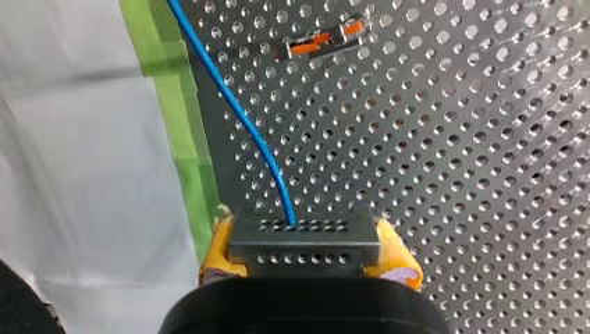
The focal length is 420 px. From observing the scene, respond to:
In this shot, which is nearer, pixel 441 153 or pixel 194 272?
pixel 441 153

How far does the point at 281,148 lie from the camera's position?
1.247 ft

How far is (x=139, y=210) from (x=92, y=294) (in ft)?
0.561

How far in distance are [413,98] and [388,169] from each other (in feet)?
0.208

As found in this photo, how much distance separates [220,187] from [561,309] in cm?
32.8

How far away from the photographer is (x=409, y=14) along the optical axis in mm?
314

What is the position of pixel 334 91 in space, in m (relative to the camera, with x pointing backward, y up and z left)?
(-0.349, 0.073, -0.032)

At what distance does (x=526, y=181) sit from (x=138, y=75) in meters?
0.350

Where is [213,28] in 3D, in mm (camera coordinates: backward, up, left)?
(-356, 127, 70)

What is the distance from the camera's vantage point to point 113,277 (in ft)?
1.692

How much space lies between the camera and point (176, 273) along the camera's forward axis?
18.68 inches

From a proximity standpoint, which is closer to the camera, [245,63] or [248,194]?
[245,63]

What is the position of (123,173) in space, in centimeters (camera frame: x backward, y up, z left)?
(-44.5, 0.6, 18.4)

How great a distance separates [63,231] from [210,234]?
0.699 ft

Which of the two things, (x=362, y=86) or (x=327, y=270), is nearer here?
(x=327, y=270)

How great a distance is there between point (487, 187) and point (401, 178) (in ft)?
0.226

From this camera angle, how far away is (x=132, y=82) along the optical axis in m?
0.397

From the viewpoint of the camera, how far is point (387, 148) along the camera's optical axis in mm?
355

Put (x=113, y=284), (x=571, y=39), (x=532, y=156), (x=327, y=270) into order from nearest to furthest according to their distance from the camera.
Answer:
(x=327, y=270) → (x=571, y=39) → (x=532, y=156) → (x=113, y=284)

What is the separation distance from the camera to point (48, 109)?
1.444 feet

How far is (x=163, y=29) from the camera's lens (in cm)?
36.8

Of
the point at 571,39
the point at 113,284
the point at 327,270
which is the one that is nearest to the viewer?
the point at 327,270

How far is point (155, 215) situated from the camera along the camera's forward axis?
1.485ft
